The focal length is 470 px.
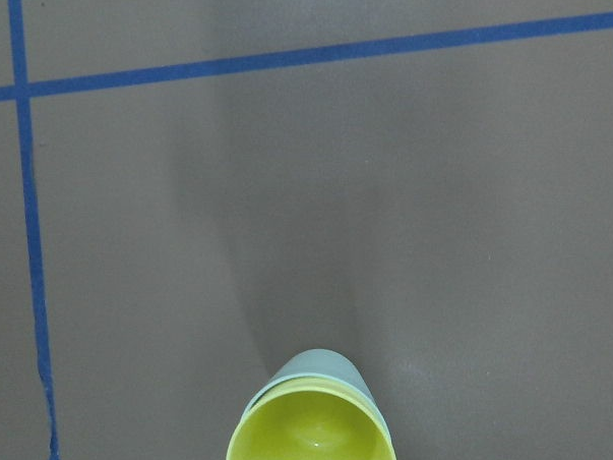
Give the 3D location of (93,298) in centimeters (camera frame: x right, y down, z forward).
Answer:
(-14.8, 4.7, 32.3)

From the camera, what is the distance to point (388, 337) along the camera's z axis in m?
0.31

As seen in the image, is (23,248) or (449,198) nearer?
(449,198)

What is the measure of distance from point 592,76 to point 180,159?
0.888ft

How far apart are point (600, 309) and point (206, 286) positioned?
0.25 meters

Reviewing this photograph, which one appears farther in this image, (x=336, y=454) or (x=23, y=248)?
(x=23, y=248)

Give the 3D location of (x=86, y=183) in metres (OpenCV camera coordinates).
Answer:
(-0.152, -0.032, 0.322)

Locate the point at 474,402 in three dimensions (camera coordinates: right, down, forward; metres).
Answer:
(0.109, 0.112, 0.306)

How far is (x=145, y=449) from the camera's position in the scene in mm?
322

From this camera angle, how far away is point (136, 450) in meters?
0.32

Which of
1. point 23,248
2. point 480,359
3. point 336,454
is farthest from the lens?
point 23,248

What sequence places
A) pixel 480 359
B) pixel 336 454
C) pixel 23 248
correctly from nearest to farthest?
pixel 336 454, pixel 480 359, pixel 23 248

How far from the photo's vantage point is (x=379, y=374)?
1.016ft

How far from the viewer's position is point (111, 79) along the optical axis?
12.55 inches

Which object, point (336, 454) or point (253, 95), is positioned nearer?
point (336, 454)

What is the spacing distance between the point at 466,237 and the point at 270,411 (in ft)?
0.54

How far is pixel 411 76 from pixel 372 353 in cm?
18.2

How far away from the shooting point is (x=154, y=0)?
31.5cm

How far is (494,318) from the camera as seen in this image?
30.4 centimetres

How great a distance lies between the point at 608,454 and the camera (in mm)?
301

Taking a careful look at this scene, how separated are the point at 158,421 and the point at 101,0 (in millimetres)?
292

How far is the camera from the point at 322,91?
30.9 cm

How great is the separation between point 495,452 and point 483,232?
14.2 centimetres
